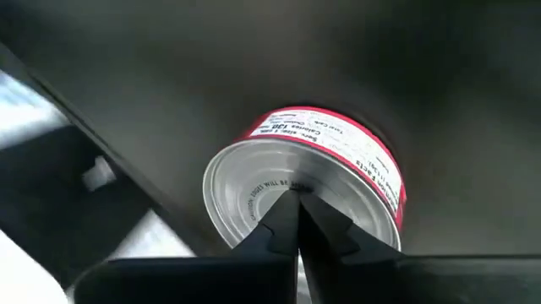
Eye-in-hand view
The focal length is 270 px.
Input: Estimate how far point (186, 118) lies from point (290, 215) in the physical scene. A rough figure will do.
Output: 0.06 m.
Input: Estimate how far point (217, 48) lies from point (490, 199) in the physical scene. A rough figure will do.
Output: 0.10 m.
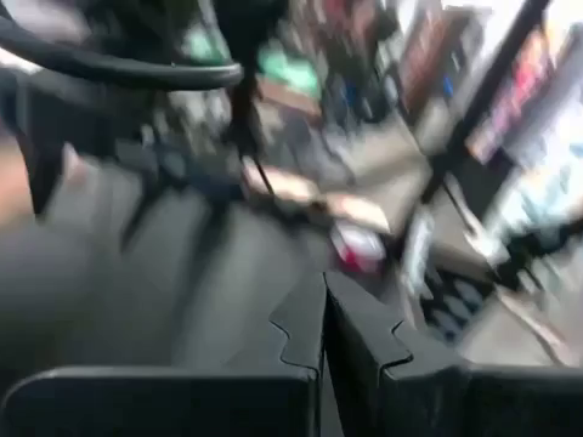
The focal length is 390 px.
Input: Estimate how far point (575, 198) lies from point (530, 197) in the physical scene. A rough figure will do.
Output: 0.39 m.
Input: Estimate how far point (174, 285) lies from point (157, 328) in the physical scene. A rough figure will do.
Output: 0.08 m.
